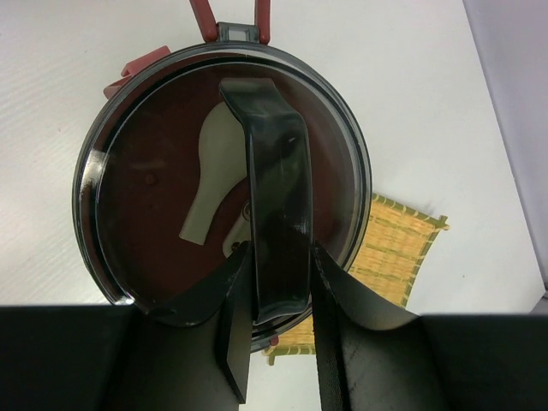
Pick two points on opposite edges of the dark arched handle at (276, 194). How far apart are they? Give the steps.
Actual size ~ 9.7 cm
Endpoints: (258, 79), (295, 313)
Size in pixels = sqrt((295 - 258)**2 + (313 - 79)**2) = 237 px
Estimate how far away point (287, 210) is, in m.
0.122
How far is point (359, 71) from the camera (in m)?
0.383
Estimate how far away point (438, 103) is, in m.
0.447
